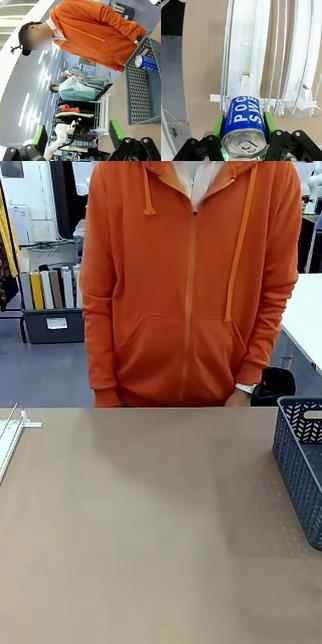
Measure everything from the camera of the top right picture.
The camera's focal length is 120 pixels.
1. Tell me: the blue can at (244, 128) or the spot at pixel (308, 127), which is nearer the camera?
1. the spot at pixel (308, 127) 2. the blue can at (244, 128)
2.
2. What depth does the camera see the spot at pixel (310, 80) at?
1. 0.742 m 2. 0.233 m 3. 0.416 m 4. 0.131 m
2.
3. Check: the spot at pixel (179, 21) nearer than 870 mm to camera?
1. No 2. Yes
2.
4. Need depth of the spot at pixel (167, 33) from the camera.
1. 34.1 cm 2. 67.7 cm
2.
